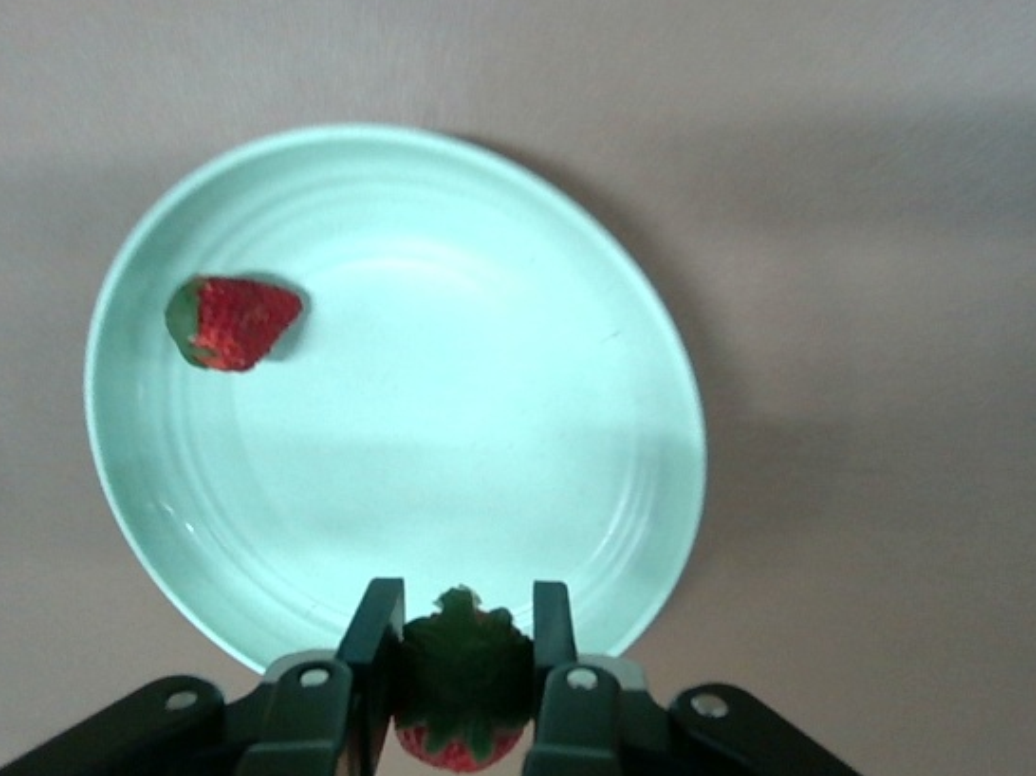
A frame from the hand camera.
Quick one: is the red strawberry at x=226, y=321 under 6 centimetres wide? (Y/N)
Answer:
Y
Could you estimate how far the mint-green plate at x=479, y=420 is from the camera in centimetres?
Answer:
approx. 24.0 centimetres
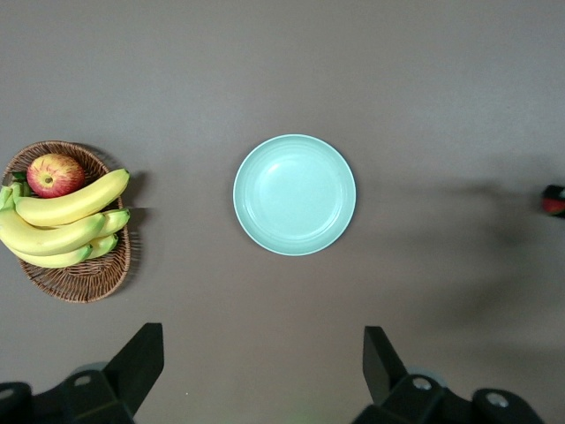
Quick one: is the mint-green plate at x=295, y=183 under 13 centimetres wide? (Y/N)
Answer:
N
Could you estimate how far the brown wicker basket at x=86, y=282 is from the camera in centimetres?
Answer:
approx. 61.4 centimetres
